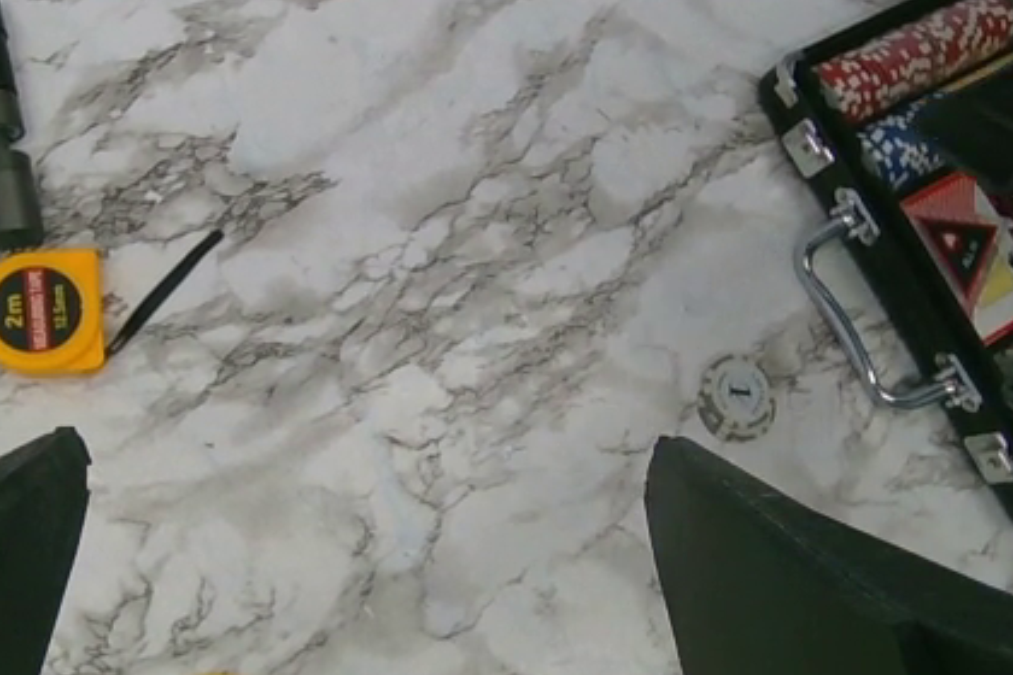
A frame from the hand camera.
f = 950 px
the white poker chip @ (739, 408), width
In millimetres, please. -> Maybe 41 millimetres.
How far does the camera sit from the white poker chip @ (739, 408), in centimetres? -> Looks like 49.6 centimetres.
